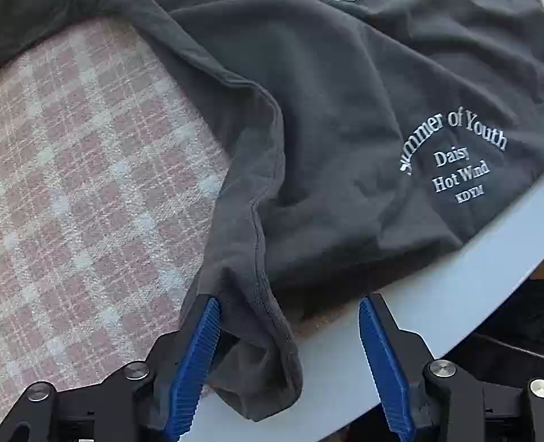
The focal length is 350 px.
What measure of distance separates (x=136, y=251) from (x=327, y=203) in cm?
11.2

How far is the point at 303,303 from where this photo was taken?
191 millimetres

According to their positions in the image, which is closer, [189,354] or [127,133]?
[189,354]

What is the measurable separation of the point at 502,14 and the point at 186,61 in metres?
0.282

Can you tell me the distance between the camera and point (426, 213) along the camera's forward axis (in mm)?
201

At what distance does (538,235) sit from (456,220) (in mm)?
92

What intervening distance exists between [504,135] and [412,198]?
0.104 meters

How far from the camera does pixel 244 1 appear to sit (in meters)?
0.191

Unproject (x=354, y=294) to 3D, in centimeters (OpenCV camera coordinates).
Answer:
(4.8, 4.3, 19.8)

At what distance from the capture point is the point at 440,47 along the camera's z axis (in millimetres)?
216

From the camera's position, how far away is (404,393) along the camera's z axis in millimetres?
67

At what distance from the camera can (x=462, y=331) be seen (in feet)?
0.665

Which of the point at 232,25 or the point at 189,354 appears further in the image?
the point at 232,25

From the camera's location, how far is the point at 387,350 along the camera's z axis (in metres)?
0.082

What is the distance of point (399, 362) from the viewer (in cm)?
7.7

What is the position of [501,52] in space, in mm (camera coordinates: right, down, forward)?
(189, -139, 219)

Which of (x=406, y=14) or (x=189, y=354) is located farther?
(x=406, y=14)

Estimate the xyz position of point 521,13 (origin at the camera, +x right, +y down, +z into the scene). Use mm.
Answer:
(241, -202, 230)

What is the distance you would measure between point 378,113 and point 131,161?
14.9 cm

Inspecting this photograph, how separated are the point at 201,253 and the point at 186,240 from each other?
11 millimetres

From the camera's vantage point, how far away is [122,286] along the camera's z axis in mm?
192
